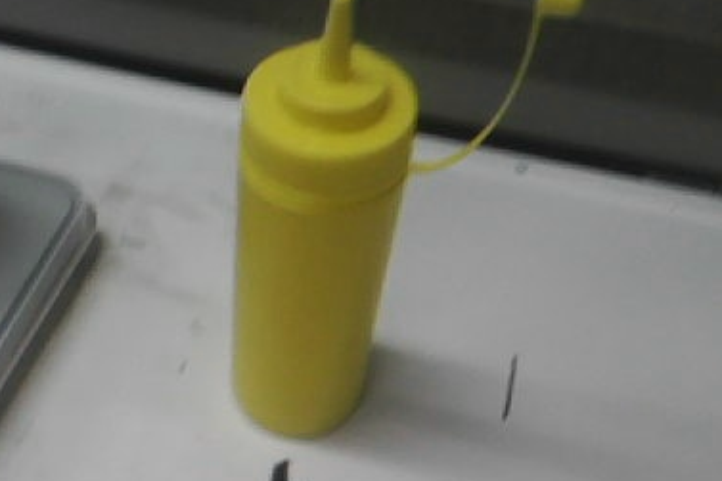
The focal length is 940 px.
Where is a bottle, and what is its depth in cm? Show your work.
Location: (332, 108)
Opposite edges: (240, 205), (395, 217)
Span in pixels = √((395 − 240)² + (217 − 205)²) = 155 px
True span ≈ 5.6 cm
Distance from the camera = focal length × true span / span in pixels = 940 × 5.6 / 155 = 34.0 cm
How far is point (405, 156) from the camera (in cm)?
32.6
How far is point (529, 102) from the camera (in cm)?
54.4
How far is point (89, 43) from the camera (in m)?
0.601
